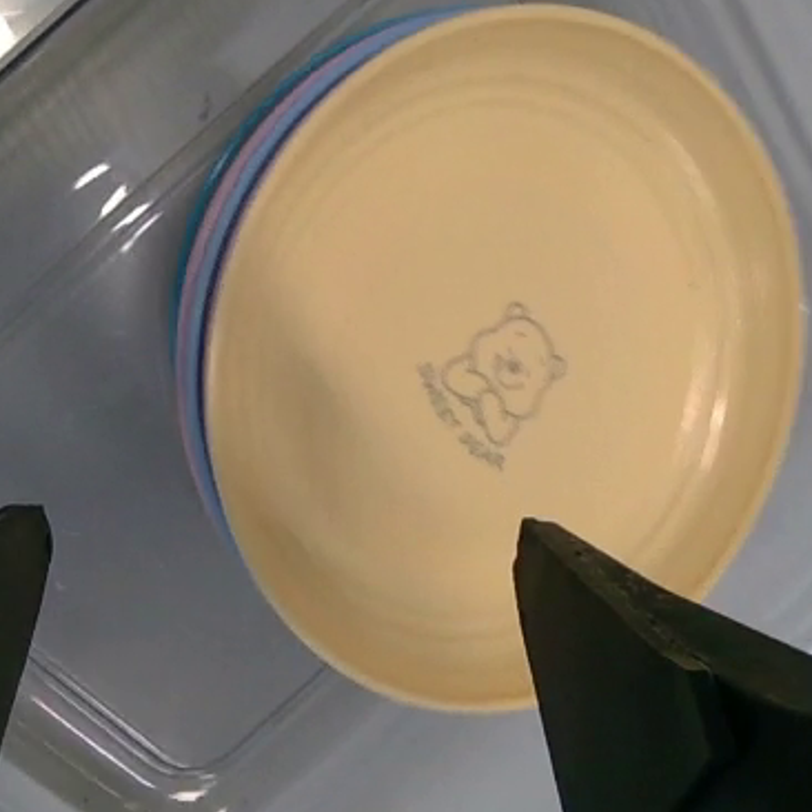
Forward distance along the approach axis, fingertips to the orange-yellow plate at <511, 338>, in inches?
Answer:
4.4 in in the pointing direction.
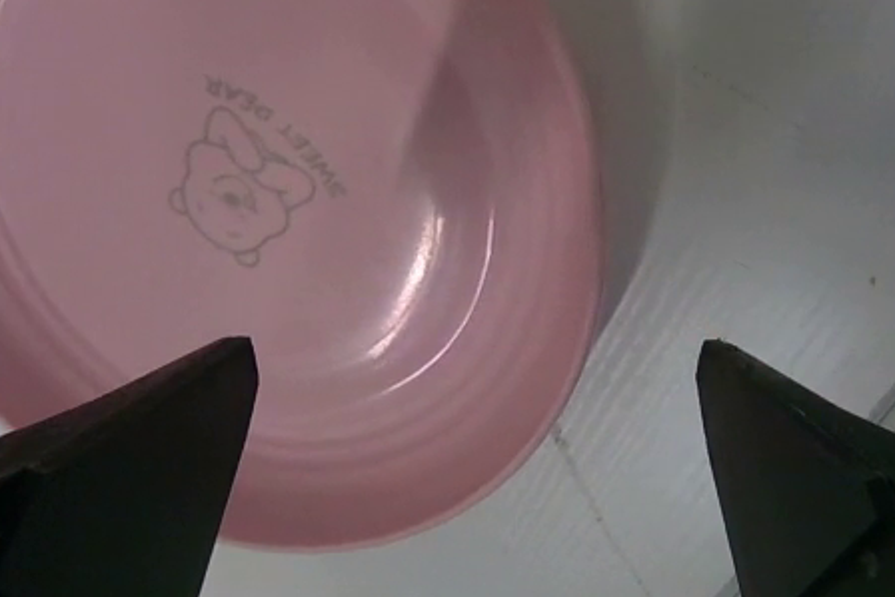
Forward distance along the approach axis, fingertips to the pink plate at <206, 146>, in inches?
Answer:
2.8 in in the pointing direction.
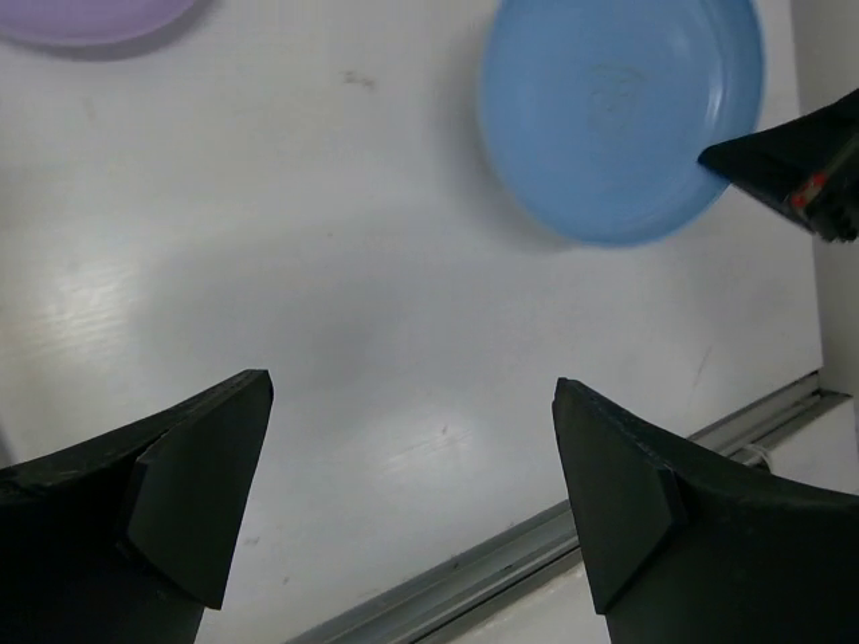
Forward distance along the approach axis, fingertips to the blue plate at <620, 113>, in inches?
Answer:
9.9 in in the pointing direction.
